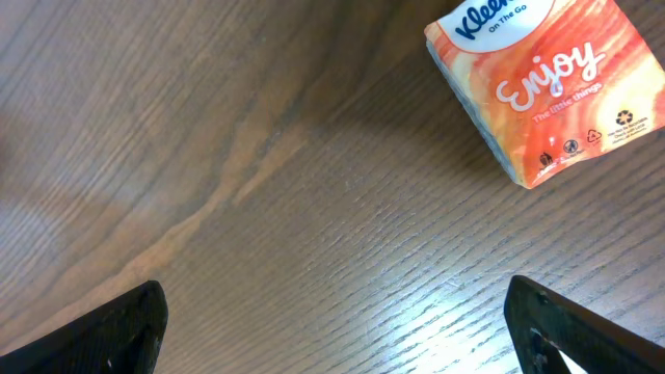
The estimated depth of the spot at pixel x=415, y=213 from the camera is 16 cm.
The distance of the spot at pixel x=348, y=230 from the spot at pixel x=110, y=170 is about 18 cm.
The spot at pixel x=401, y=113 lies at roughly 16 cm from the camera.
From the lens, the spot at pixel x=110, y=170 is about 24 cm away.
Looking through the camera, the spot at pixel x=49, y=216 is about 27 cm away.
